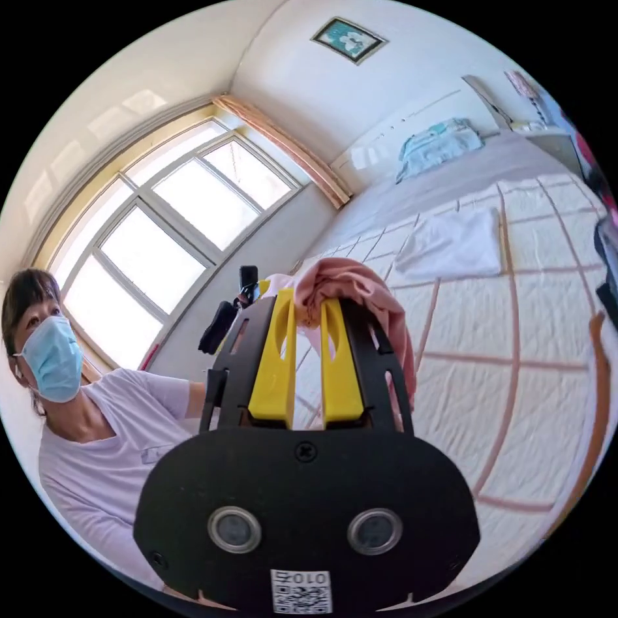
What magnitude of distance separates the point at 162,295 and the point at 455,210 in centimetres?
184.9

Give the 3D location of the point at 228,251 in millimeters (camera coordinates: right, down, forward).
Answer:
(-630, -454, 1325)

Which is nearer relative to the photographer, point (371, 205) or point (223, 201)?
point (371, 205)

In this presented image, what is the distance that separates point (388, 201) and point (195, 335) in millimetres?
1550

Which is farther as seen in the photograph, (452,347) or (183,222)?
(183,222)

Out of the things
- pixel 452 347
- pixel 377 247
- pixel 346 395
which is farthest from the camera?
pixel 377 247

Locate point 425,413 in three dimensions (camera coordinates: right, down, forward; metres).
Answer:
(0.156, 0.139, 0.191)

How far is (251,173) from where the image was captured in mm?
1555

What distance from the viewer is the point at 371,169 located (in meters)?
1.440

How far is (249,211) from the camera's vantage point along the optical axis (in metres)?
1.550

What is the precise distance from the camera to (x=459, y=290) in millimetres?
267

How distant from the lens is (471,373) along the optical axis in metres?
0.175

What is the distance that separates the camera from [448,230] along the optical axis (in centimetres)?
34.5

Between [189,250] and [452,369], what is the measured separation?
1.739m

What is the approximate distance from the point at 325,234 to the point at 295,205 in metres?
0.430

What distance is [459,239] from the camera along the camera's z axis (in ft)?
1.014

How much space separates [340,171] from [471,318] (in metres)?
2.033

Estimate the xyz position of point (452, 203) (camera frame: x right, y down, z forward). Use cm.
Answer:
(45.8, -34.4, 42.1)

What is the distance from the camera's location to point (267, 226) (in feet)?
4.721

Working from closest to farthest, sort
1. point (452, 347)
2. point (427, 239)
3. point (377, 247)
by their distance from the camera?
point (452, 347)
point (427, 239)
point (377, 247)

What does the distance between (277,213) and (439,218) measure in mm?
1406

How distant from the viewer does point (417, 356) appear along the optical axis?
259 millimetres

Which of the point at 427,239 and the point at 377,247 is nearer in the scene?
the point at 427,239
